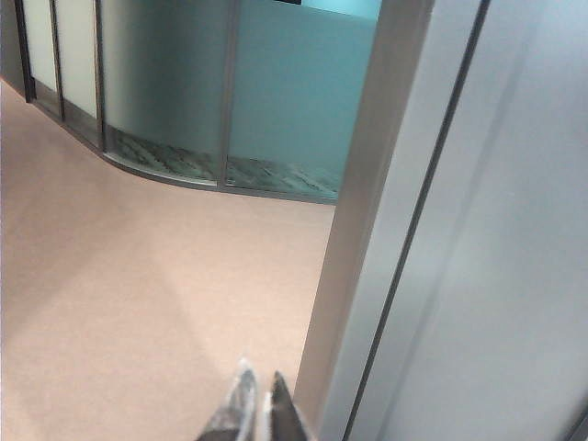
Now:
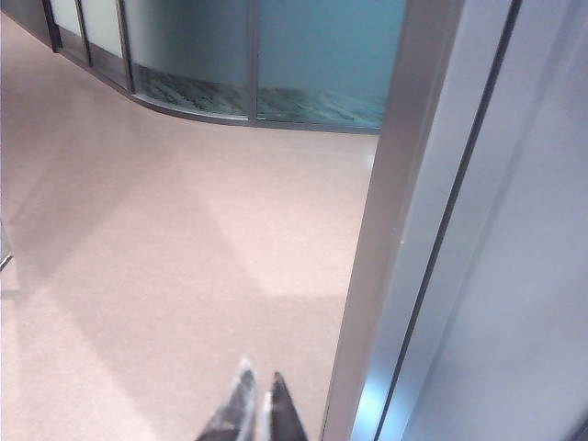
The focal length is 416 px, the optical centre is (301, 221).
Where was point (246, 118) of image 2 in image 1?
[215, 184]
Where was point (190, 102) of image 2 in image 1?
[161, 163]
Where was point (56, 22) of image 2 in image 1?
[33, 75]
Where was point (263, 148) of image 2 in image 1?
[229, 214]
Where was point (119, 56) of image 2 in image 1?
[93, 116]
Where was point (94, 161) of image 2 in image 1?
[57, 223]
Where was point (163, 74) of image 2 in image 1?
[136, 137]
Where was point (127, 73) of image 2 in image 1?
[99, 133]
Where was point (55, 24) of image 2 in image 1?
[31, 76]
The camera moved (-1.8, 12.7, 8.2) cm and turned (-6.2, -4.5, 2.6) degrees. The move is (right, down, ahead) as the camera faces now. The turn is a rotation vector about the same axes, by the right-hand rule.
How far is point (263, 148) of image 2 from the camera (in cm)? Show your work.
Same point in image 1: (229, 214)
Lens distortion: small
With the camera's turn undone = (229, 214) rotated by (6.2, 4.5, -2.6) degrees = (261, 172)
Parallax in y = 172 - 148 = 24 px
Pixels from centre = 172 - 221 = -49 px
Depth = (focal length · move down - pixels from centre · move ahead) / parallax = (416 · 12.7 - (-49) · 8.2) / 24 = (5283.2 - (-401.8)) / 24 = 5685 / 24 = 236.9 cm
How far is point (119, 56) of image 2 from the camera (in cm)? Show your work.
Same point in image 1: (93, 116)
Lens distortion: small
With the camera's turn undone = (93, 116) rotated by (6.2, 4.5, -2.6) degrees = (121, 80)
Parallax in y = 80 - 56 = 24 px
Pixels from centre = 80 - 221 = -141 px
Depth = (focal length · move down - pixels from centre · move ahead) / parallax = (416 · 12.7 - (-141) · 8.2) / 24 = (5283.2 - (-1156.2)) / 24 = 6439.4 / 24 = 268.3 cm
